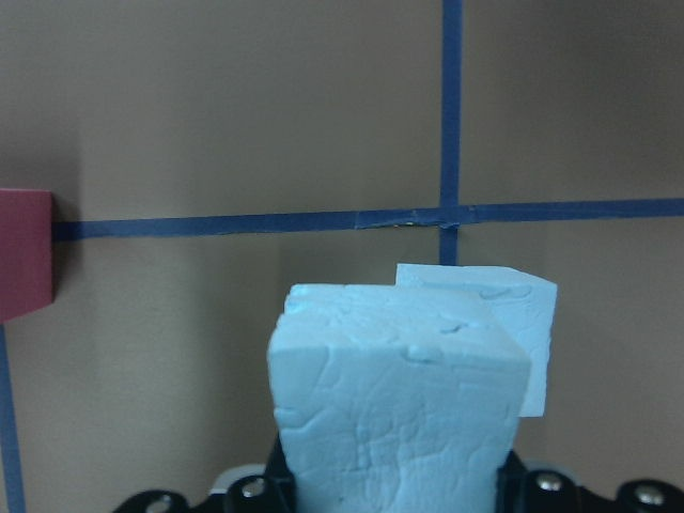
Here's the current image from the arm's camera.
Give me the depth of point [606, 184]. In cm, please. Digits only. 26.7
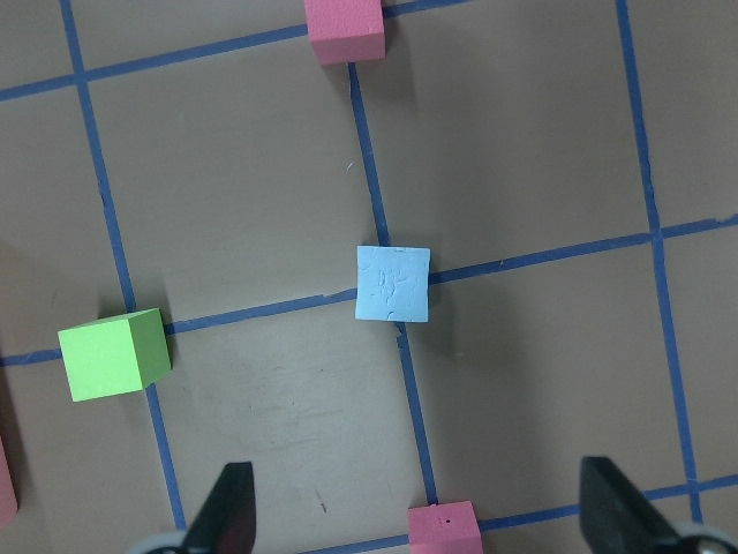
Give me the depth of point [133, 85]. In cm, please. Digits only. 47.7
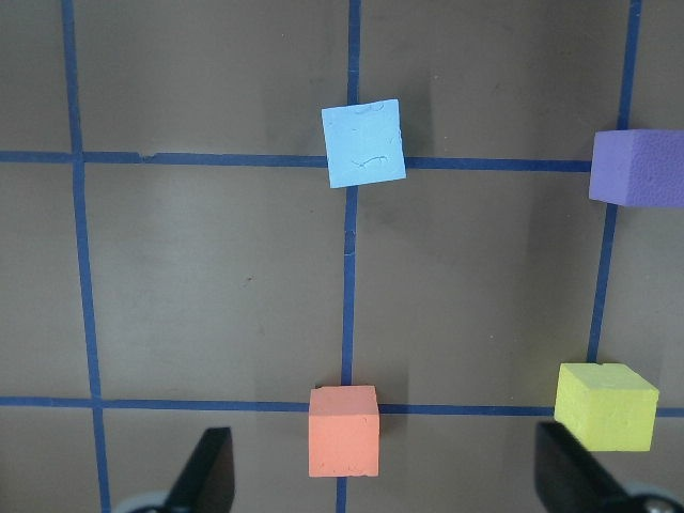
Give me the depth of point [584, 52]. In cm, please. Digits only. 42.2
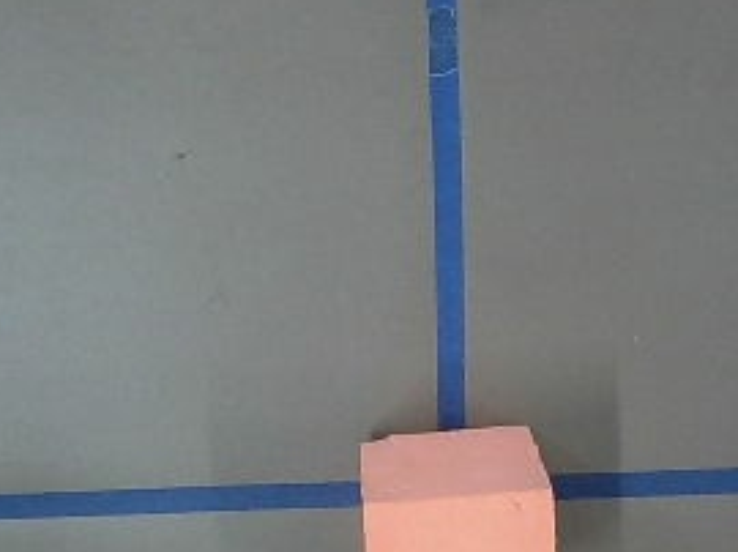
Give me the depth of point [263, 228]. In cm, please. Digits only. 44.8
